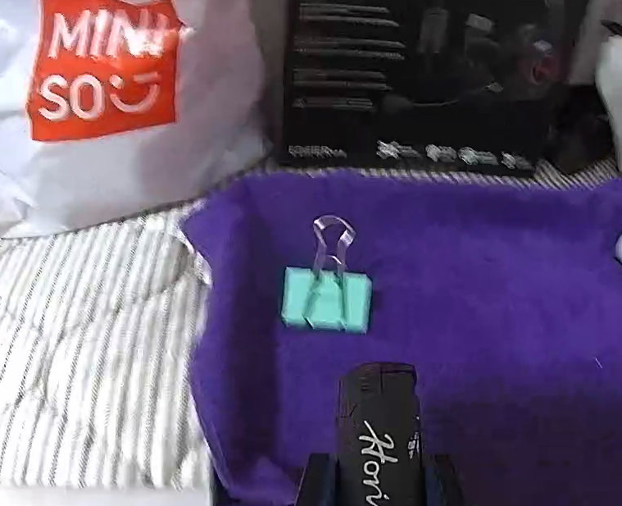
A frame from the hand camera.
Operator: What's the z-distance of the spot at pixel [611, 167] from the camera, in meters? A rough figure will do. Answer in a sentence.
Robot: The distance between the lens and the spot at pixel [611, 167] is 0.42 m.
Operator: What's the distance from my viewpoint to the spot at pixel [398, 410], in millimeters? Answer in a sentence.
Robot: Looking through the camera, the spot at pixel [398, 410] is about 119 mm away.
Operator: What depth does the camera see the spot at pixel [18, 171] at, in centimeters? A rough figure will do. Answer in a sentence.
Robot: The distance from the camera to the spot at pixel [18, 171] is 27 cm.
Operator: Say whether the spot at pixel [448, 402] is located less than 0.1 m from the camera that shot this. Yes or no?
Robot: No
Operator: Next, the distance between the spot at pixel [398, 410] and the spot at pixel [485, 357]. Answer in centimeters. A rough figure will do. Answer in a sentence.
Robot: The Euclidean distance from the spot at pixel [398, 410] to the spot at pixel [485, 357] measures 14 cm.
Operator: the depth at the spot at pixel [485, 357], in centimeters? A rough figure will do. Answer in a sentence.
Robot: Relative to the camera, the spot at pixel [485, 357] sits at a depth of 24 cm.
